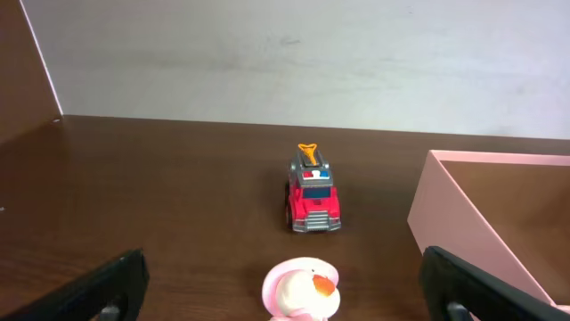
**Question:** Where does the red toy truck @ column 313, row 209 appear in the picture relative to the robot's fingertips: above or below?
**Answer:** The red toy truck @ column 313, row 209 appears above the robot's fingertips in the picture.

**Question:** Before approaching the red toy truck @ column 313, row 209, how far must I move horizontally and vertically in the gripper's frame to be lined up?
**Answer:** Move 3.3 cm to the right and 12.4 cm down.

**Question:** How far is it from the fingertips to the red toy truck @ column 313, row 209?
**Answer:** Distance is 24.2 cm.

